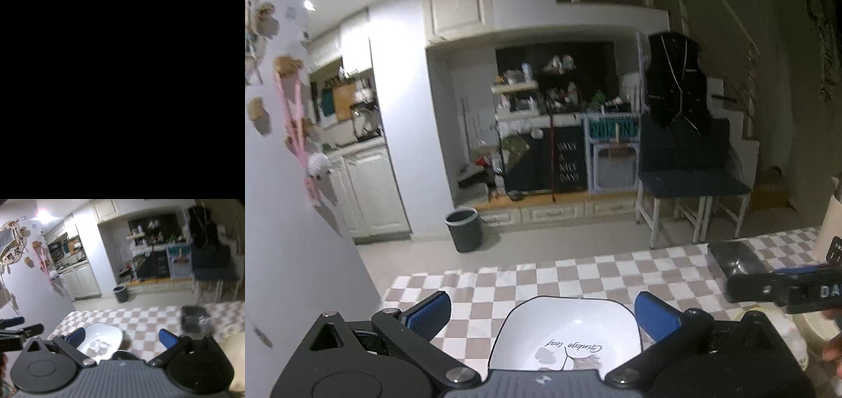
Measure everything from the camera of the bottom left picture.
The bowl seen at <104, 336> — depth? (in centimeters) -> ~38.0 cm
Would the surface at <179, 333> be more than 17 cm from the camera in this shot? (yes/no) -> Yes
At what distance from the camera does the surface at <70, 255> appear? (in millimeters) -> ~2342 mm
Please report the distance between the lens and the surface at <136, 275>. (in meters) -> ~1.889 m
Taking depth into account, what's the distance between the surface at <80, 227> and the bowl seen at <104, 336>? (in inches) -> ~77.0 in
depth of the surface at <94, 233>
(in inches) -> ~60.7 in
